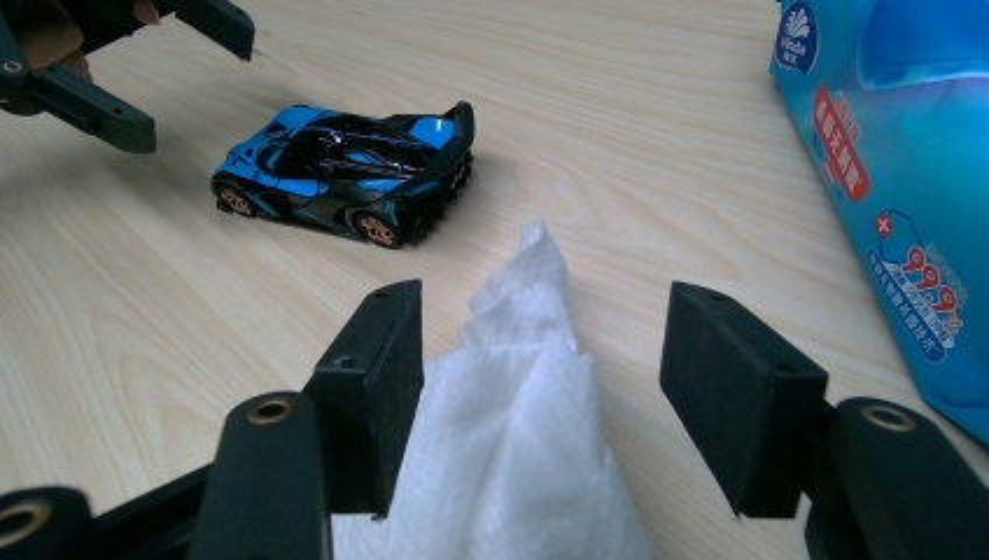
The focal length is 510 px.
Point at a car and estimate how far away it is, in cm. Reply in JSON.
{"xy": [341, 173], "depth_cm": 22.5}
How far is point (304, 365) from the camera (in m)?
0.195
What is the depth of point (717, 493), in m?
0.140
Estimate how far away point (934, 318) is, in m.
0.140
